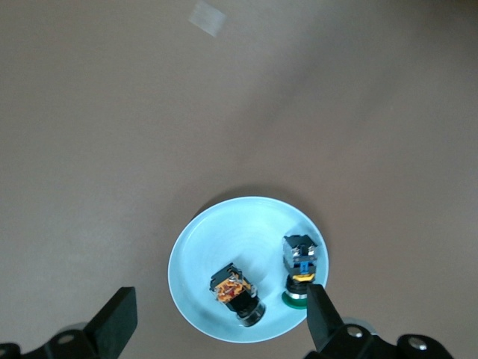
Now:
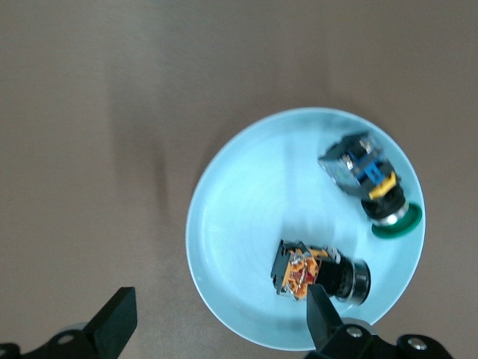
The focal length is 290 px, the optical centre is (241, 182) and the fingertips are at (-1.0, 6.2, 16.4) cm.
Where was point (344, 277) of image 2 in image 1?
[249, 307]
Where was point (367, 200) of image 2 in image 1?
[291, 277]
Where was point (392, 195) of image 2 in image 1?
[304, 284]
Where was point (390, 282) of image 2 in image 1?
[271, 327]
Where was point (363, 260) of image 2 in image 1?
[265, 305]
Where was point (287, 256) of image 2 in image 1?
[229, 274]
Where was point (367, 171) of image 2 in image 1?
[301, 264]
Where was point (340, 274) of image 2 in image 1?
[248, 304]
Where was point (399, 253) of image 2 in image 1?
[286, 316]
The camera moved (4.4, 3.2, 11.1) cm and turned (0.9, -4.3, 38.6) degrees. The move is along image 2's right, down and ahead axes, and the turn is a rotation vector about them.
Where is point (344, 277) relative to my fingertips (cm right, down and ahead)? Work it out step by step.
Match in image 1: (249, 307)
Lens distortion: small
Corrected for the turn = (249, 307) rotated by (-0.9, 4.3, -38.6) degrees = (349, 274)
Shift in x = 349 - 344 = 5 px, too small to triangulate
Estimated depth: about 20.9 cm
Right of the camera = (x - centre x) * depth / focal length = (344 - 241) * 20.9 / 290 = 7.4 cm
Down from the camera = (y - centre y) * depth / focal length = (277 - 182) * 20.9 / 290 = 6.8 cm
Offset = (right, down, depth) - fingertips = (7.4, 6.8, 20.9) - (-1.0, 6.2, 16.4) = (8.4, 0.6, 4.5) cm
Would the fingertips close on that exact spot? no
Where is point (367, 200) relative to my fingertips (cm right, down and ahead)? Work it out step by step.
Match in image 1: (291, 277)
Lens distortion: small
Corrected for the turn = (291, 277) rotated by (-0.9, 4.3, -38.6) degrees = (364, 223)
Shift in y = 223 - 200 = 23 px
Pixels from centre = 223 - 182 = 41 px
Depth = (focal length * move down - pixels from centre * move ahead) / shift = (290 * 3.2 - 41 * 11.1) / 23 = (928 - 455.1) / 23 = 472.9 / 23 = 20.6 cm
Right of the camera = (x - centre x) * depth / focal length = (367 - 241) * 20.6 / 290 = 9.0 cm
Down from the camera = (y - centre y) * depth / focal length = (200 - 182) * 20.6 / 290 = 1.3 cm
Offset = (right, down, depth) - fingertips = (9.0, 1.3, 20.6) - (-1.0, 6.2, 16.4) = (10.0, -4.9, 4.2) cm
Would the fingertips close on that exact spot? no
